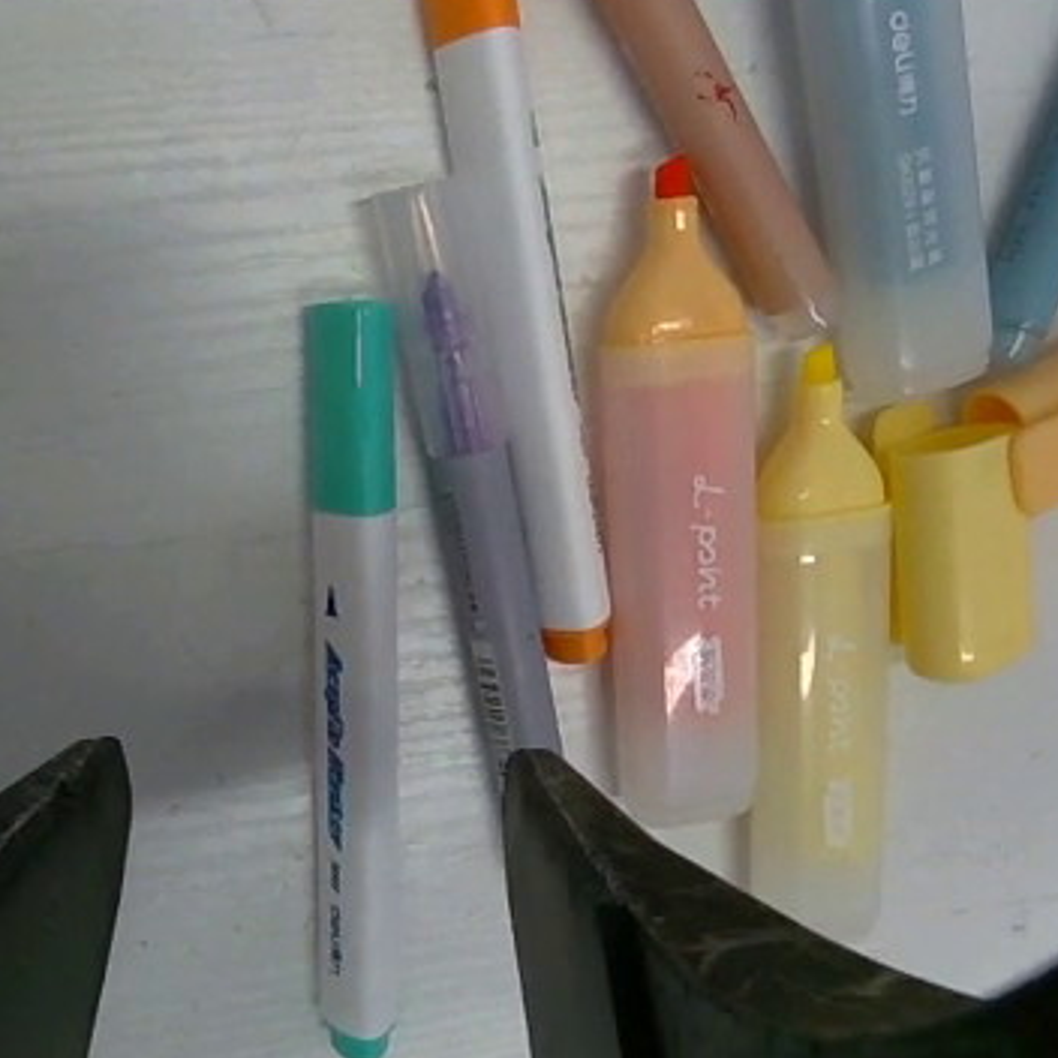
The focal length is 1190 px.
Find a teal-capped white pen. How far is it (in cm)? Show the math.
Position in the image: (347, 335)
Edge pixels: (317, 682), (395, 681)
Size in the image = √((395 - 317)² + (682 - 681)²) = 78 px
Actual size ≈ 1.2 cm
Depth = focal length × actual size / size in the image = 1190 × 1.2 / 78 = 18.3 cm
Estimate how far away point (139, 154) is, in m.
0.161
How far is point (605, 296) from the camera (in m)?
0.178
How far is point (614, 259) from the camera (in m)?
0.177
